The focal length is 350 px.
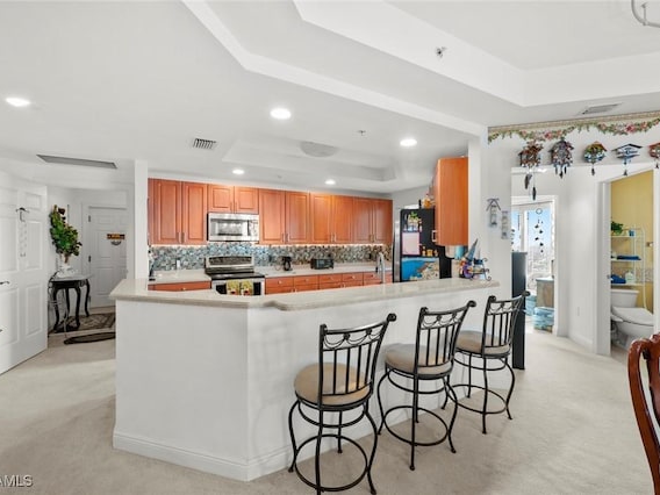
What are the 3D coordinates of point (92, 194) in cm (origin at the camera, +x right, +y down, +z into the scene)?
(-442, -98, 637)

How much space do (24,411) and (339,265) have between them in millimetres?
4472

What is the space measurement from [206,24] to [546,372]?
4087 millimetres

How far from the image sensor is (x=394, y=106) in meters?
2.58

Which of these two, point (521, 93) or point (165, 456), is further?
point (521, 93)

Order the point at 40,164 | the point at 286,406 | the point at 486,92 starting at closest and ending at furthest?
the point at 286,406 < the point at 486,92 < the point at 40,164

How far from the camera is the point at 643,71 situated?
2514mm

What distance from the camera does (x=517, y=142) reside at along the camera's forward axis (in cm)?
319

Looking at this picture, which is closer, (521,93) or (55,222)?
(521,93)

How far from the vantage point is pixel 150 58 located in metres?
1.81

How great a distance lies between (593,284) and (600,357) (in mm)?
830

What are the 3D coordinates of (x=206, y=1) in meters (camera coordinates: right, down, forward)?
(-0.57, -1.12, 1.57)

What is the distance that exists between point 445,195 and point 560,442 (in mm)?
2189

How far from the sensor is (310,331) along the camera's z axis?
2150mm

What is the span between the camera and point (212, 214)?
482 centimetres

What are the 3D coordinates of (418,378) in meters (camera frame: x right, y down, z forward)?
(0.52, 0.76, 2.04)

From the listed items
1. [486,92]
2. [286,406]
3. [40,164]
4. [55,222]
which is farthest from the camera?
[55,222]

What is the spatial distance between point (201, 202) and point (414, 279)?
9.89 ft

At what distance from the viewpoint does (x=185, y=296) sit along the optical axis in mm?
2065

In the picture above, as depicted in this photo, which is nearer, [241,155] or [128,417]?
[128,417]

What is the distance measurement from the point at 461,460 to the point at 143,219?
3806 millimetres

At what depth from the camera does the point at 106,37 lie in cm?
162

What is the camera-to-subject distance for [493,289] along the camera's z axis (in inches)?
125
